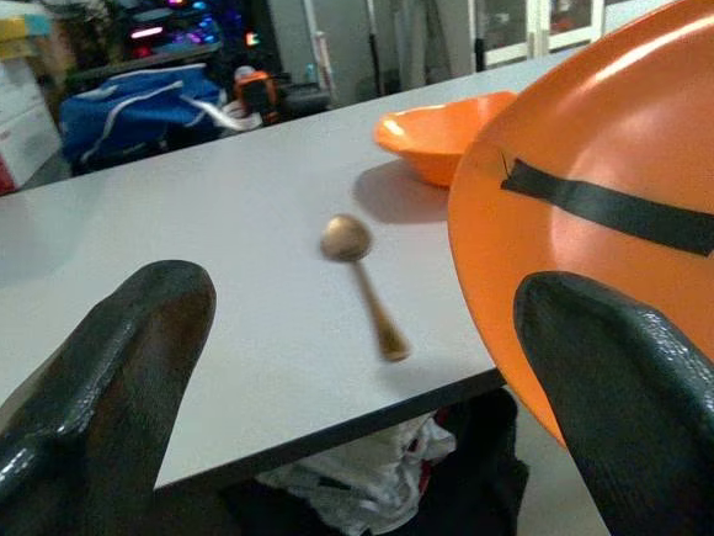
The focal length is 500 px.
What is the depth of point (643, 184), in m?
0.213
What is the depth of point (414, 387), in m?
0.263
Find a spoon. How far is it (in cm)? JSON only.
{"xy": [346, 243], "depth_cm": 41.0}
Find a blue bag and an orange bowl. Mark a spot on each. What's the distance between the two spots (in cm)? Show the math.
Blue bag: pixel (113, 120), depth ≈ 86.0 cm
Orange bowl: pixel (431, 136), depth ≈ 55.3 cm
Gap across the image ≈ 49.3 cm
Depth gap = 86.0 − 55.3 = 30.7 cm
Straight-line distance = √(gap across the image² + depth gap²) = √(49.3² + 30.7²) = 58.1 cm
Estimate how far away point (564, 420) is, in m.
0.086
